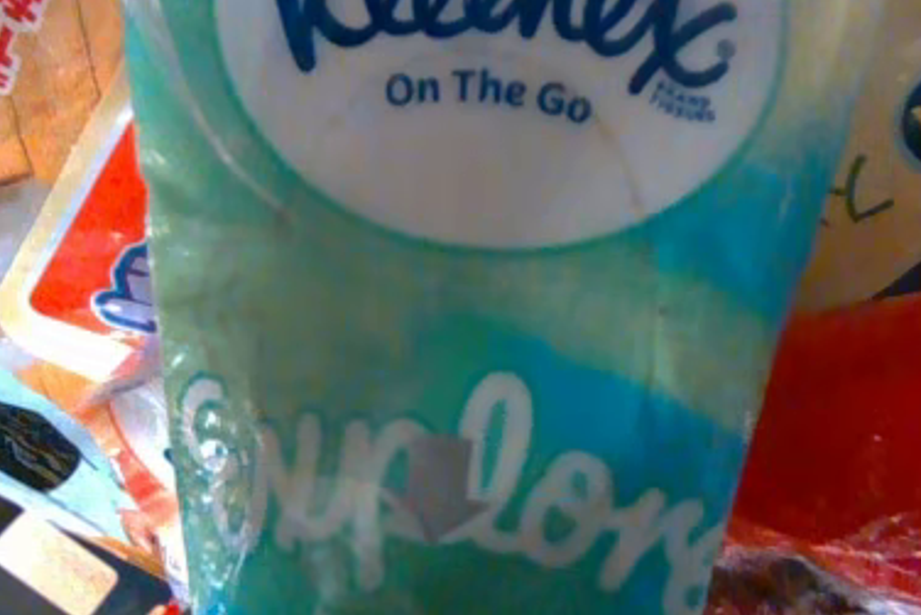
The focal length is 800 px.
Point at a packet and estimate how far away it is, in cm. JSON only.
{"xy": [498, 69], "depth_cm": 5.4}
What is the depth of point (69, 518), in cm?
13.4
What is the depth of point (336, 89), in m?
0.056
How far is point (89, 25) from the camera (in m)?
0.081
